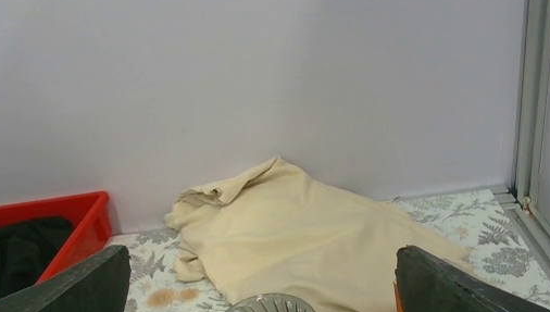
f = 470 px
Comparing the spot at pixel 365,257 and the spot at pixel 80,235, the more distant object is the spot at pixel 80,235.
From the viewpoint, the spot at pixel 125,49 is farther than the spot at pixel 495,275 by approximately 14.1 cm.
The camera is separated from the spot at pixel 262,100 by 74.2 cm.
From the lens, the spot at pixel 503,273 is about 57.5 cm away.
